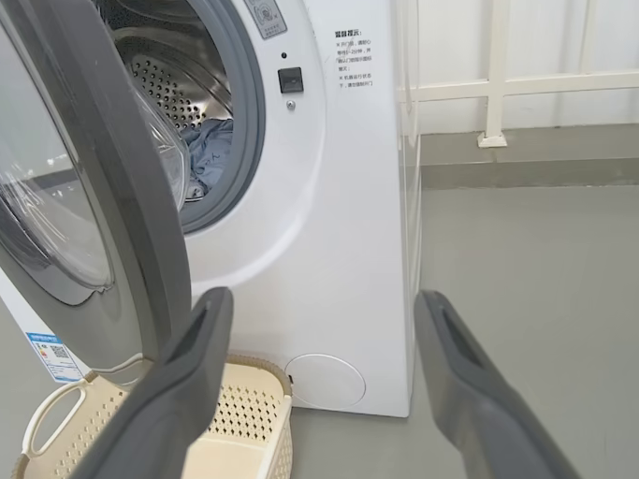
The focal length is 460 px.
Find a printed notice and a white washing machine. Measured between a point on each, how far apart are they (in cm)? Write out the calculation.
Printed notice: pixel (353, 46), depth: about 36.5 cm
White washing machine: pixel (232, 32), depth: about 39.1 cm
Difference across the image: about 10.3 cm
Depth difference = 39.1 - 36.5 = 2.6 cm
Straight-line distance = sqrt(difference across the image^2 + depth difference^2) = sqrt(10.3^2 + 2.6^2) = 10.6 cm
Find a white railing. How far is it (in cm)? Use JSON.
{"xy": [494, 85], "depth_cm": 105.0}
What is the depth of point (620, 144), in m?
1.075
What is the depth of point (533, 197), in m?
1.073
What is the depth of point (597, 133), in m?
1.129
